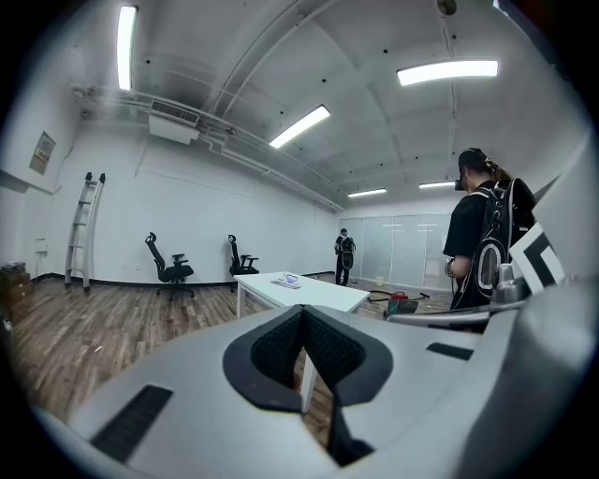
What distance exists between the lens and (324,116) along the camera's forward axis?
5.101ft

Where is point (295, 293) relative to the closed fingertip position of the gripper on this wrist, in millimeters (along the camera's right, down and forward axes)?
(-35, 287, 724)

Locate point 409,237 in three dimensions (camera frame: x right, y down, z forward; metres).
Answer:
(3.565, -0.032, 3.916)

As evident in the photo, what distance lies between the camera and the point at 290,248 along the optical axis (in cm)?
420.9

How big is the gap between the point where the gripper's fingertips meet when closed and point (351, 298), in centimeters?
79.8

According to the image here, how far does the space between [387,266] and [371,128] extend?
4.104 meters

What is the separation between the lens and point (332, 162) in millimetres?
4070

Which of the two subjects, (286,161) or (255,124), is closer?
(255,124)

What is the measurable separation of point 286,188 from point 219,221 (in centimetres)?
220.6

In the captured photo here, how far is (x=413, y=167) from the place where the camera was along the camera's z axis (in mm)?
3078

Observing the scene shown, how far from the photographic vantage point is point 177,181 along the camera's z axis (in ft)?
6.971

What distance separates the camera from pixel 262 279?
3.572ft

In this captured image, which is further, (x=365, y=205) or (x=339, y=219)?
(x=339, y=219)

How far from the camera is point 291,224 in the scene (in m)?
4.244

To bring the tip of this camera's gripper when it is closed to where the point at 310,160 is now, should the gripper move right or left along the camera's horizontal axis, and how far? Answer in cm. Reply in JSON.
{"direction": "right", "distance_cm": 29.8}

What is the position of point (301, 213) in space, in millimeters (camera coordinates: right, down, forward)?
(70, -799, 4562)

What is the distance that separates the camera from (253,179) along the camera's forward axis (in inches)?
131.04

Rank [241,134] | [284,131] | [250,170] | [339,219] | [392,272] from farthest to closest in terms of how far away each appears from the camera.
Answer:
[339,219], [392,272], [250,170], [241,134], [284,131]

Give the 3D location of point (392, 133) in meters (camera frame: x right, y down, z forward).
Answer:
(2.142, -2.424, 2.458)

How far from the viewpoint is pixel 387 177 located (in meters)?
4.174

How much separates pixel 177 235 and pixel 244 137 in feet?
7.821

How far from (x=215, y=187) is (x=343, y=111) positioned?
3097 mm

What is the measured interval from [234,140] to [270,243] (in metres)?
2.669

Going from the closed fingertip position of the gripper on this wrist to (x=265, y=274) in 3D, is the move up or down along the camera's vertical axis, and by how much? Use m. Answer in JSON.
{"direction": "down", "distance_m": 0.289}

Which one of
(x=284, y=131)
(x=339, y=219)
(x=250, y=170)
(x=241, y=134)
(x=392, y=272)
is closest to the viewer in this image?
(x=284, y=131)

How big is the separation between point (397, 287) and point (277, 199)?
4.496 metres
